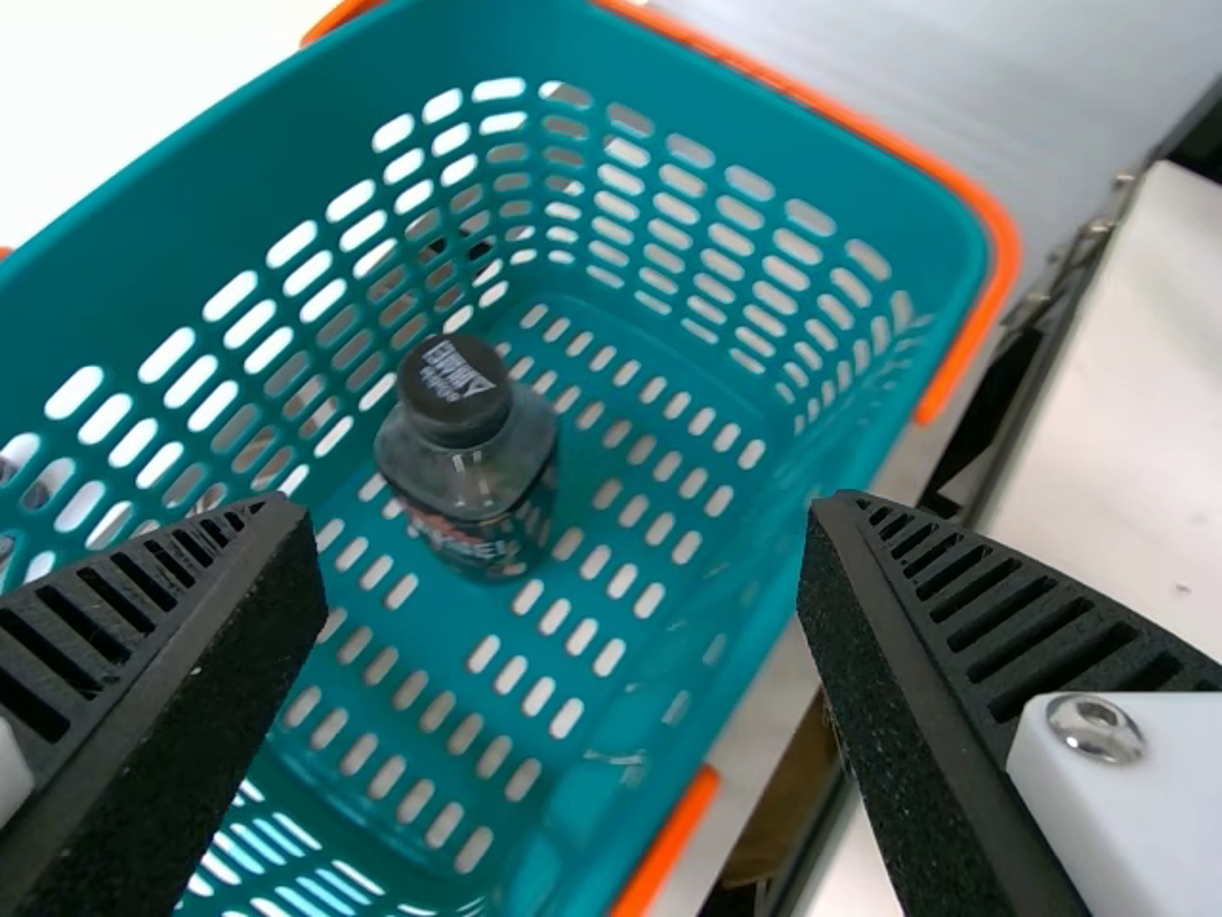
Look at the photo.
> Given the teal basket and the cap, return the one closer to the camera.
the cap
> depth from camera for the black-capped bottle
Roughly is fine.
27 cm
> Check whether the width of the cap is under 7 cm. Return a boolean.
true
